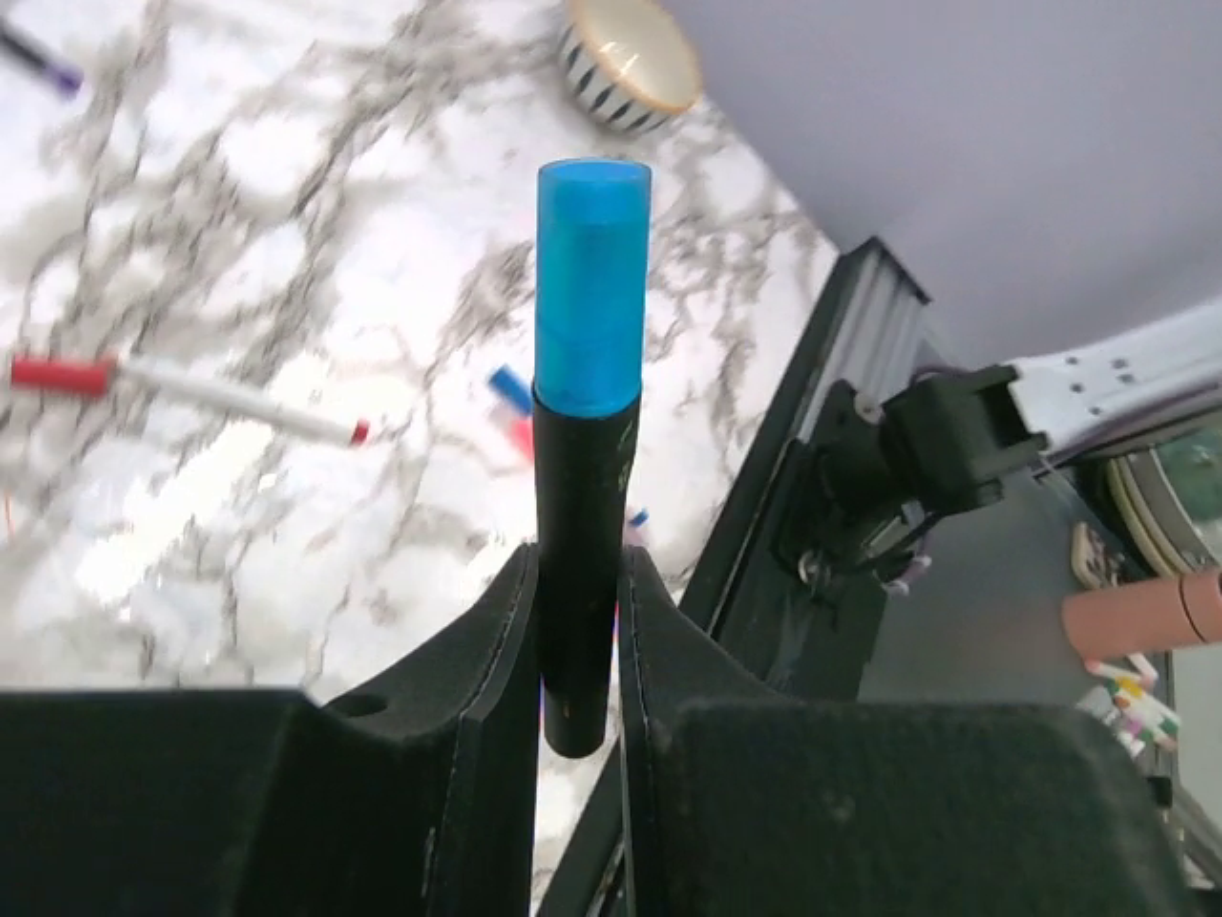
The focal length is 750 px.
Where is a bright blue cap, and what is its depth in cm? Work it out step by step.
Position in the image: (592, 258)
Edges: (590, 417), (594, 159)
Span in the image = √((594 − 590)² + (417 − 159)²) = 258 px
Real span ≈ 3.2 cm
Distance = focal length × real span / span in the image = 750 × 3.2 / 258 = 9.3 cm
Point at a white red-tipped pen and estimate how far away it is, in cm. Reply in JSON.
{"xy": [86, 381], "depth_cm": 29.8}
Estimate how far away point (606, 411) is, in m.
0.100
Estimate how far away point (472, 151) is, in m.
0.474
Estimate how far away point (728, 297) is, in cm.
58.4
